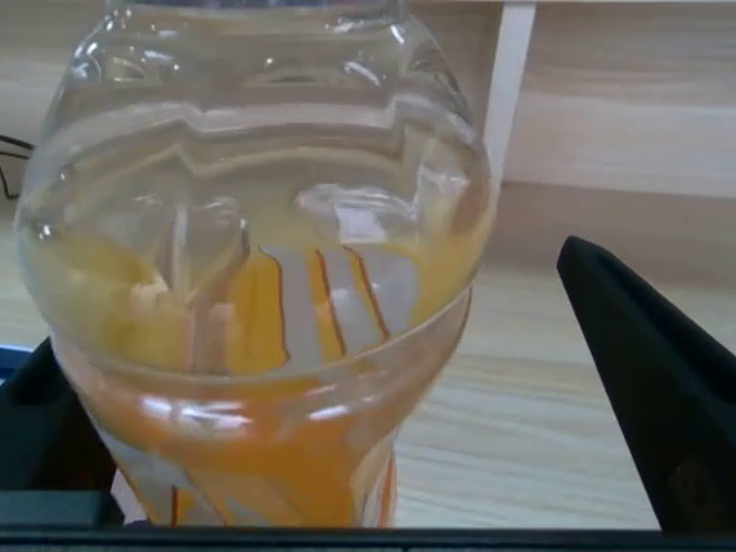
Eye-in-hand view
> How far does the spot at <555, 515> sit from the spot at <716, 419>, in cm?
They're about 15.5 cm apart.
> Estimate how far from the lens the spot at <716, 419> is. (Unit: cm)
The spot at <716, 419> sits about 7.6 cm away.
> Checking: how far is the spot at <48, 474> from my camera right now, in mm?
Depth: 65 mm.
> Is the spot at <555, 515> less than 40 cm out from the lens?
Yep.
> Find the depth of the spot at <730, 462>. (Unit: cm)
Around 7.2 cm.
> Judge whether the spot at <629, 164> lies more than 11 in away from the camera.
Yep.
